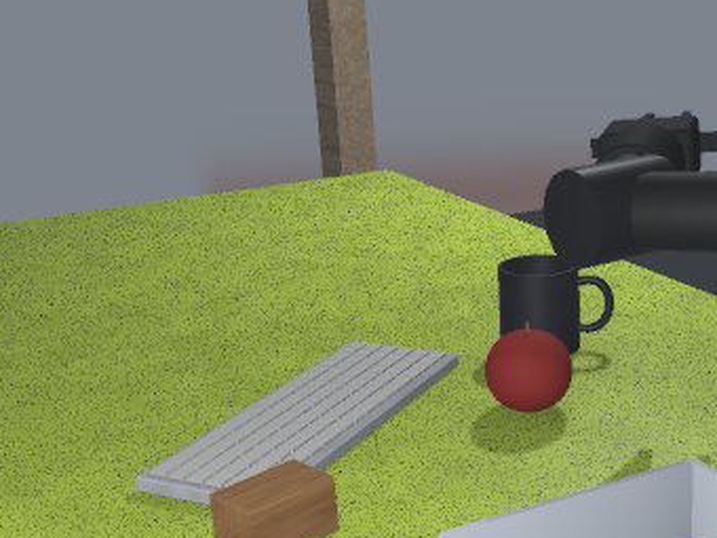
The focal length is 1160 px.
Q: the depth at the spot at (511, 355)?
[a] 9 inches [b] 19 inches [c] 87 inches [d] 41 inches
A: [d]
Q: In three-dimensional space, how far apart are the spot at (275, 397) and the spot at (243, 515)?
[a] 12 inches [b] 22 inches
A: [a]
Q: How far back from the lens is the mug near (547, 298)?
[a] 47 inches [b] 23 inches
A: [a]
